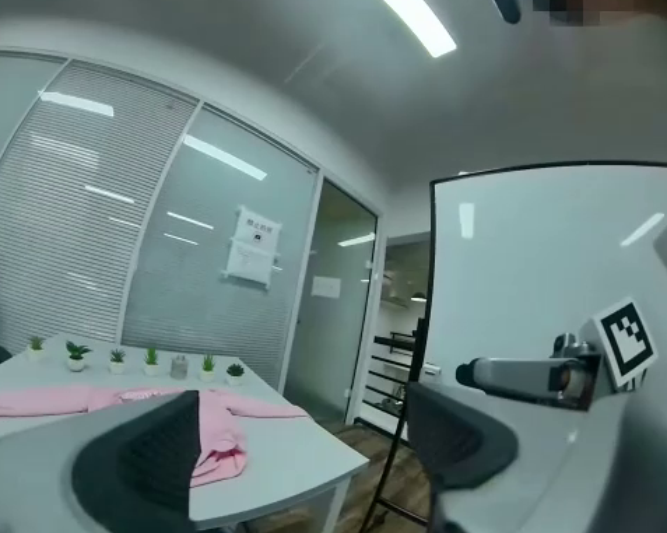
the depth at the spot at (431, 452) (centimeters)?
Looks like 5.7 cm.
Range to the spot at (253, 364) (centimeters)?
Maybe 129.3 cm.
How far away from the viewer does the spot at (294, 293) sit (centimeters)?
Depth: 158.1 cm.
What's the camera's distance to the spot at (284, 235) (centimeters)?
Depth: 155.3 cm.
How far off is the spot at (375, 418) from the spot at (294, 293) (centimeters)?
About 165.2 cm, straight-line.
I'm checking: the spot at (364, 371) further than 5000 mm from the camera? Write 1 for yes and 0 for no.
0
